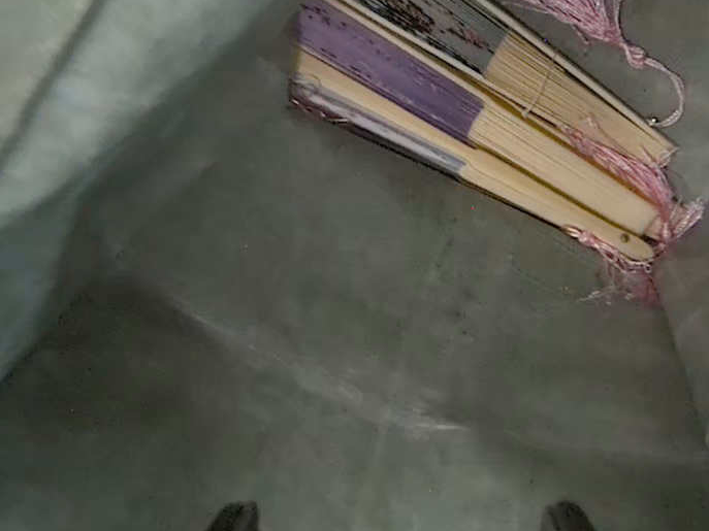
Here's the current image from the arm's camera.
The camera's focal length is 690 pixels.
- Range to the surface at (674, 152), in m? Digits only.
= 0.312
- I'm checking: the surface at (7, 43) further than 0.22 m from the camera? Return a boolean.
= False
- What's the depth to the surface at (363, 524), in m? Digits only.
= 0.204
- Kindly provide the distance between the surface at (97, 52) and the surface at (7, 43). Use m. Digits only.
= 0.011
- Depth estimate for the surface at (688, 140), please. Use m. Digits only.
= 0.307
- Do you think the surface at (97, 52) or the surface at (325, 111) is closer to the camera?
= surface at (97, 52)
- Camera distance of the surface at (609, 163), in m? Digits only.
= 0.321
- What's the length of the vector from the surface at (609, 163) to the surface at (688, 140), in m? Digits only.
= 0.037
